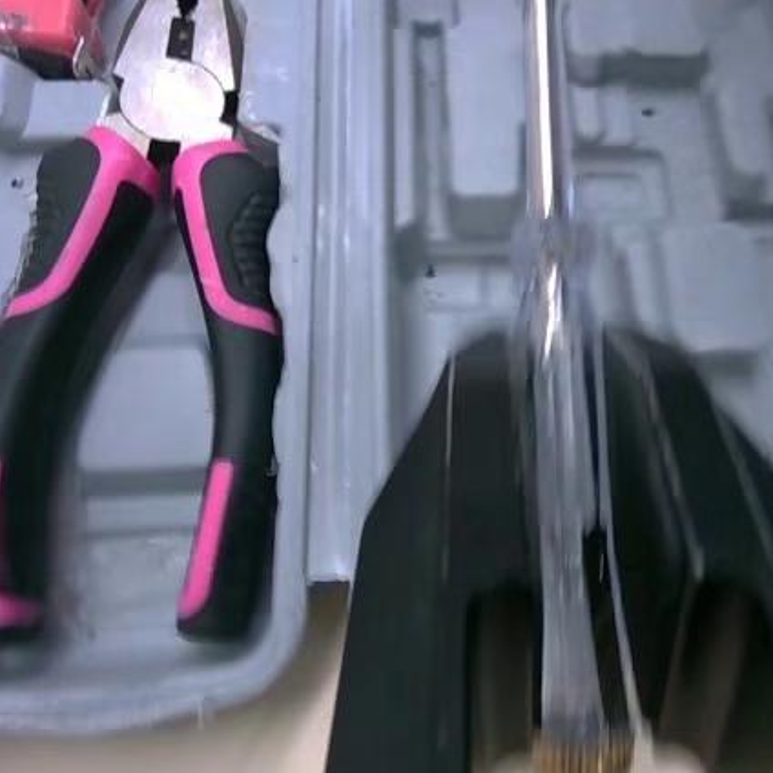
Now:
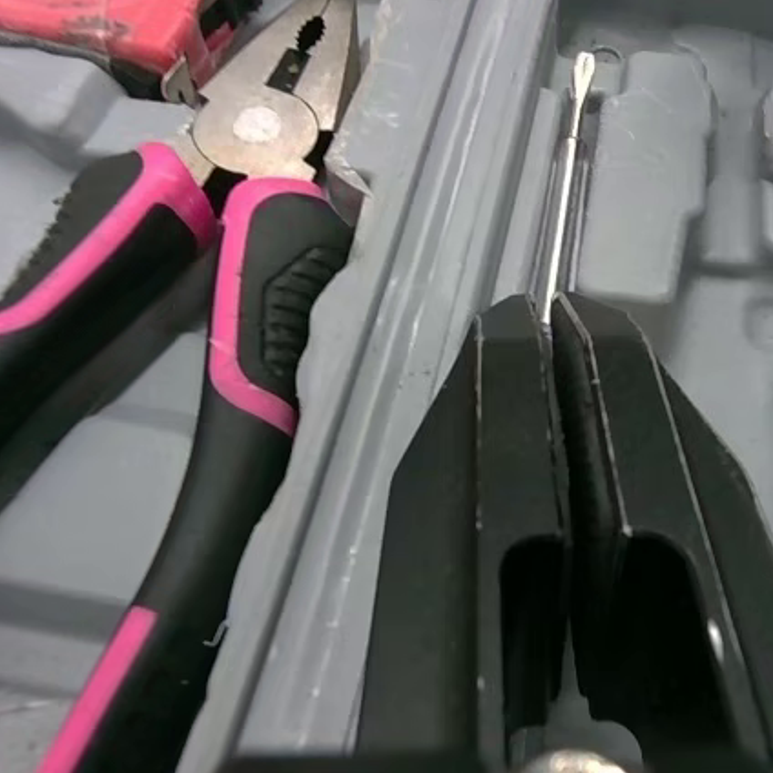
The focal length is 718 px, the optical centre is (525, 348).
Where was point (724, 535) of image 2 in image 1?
on the gripper
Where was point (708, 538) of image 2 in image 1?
on the gripper
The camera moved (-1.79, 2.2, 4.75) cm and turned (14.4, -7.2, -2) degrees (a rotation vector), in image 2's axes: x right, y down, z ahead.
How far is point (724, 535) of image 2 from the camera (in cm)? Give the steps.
In image 1: it moves with the camera, so can't triangulate
Depth ≈ 5.9 cm
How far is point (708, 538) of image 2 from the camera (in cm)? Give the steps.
In image 1: it moves with the camera, so can't triangulate
Depth ≈ 5.8 cm
